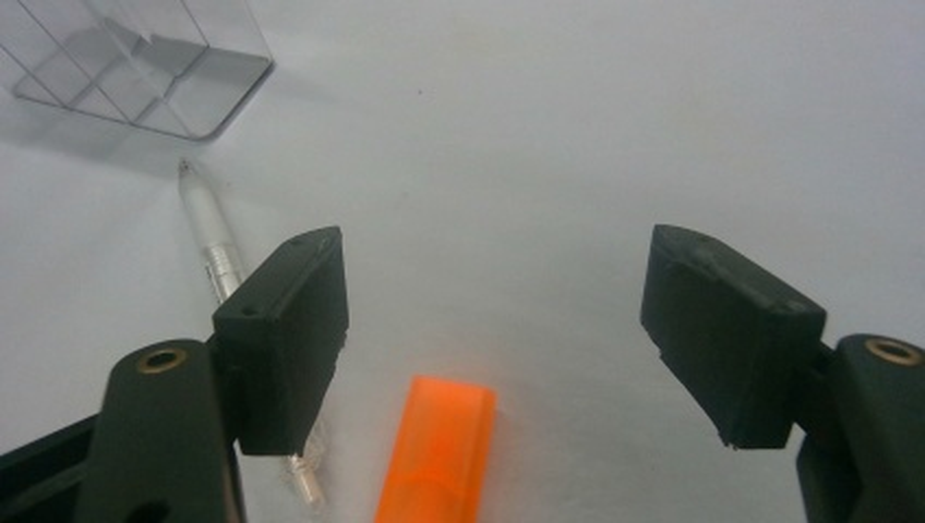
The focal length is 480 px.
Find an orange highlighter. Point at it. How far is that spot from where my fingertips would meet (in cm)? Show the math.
Where the fingertips would meet: at (498, 297), depth ≈ 11.2 cm
Orange highlighter: at (433, 489), depth ≈ 11.6 cm
Ahead = object depth − fingertip depth = 11.6 − 11.2 = 0.4 cm
Right of the fingertips ≈ -1.6 cm
Down from the fingertips ≈ 4.8 cm
Straight-line distance = √(ahead² + right² + down²) = √(0.4² + (-1.6)² + 4.8²) = 5.1 cm
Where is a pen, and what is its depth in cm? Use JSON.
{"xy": [217, 245], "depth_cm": 17.7}
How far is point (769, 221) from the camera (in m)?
0.169
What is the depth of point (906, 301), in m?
0.150
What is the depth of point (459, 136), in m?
0.200
